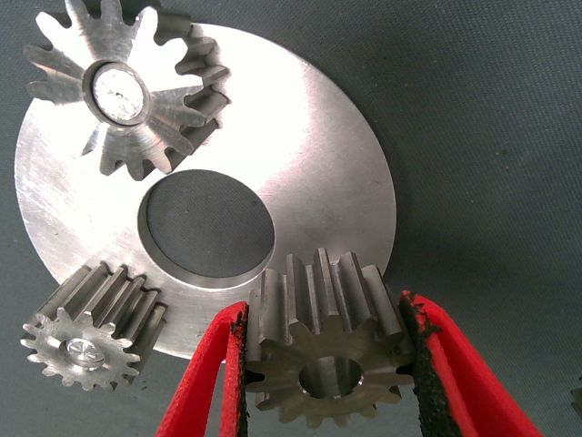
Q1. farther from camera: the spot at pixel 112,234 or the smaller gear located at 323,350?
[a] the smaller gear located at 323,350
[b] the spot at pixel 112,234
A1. b

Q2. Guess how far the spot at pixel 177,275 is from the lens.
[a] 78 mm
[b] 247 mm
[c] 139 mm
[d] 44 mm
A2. c

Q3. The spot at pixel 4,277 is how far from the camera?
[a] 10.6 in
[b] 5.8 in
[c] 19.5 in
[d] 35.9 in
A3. b

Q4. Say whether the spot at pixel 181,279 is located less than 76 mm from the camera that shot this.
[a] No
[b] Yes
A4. a

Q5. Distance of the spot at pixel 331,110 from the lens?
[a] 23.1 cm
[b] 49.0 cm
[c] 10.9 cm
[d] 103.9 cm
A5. c

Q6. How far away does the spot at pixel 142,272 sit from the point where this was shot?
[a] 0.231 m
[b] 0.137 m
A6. b

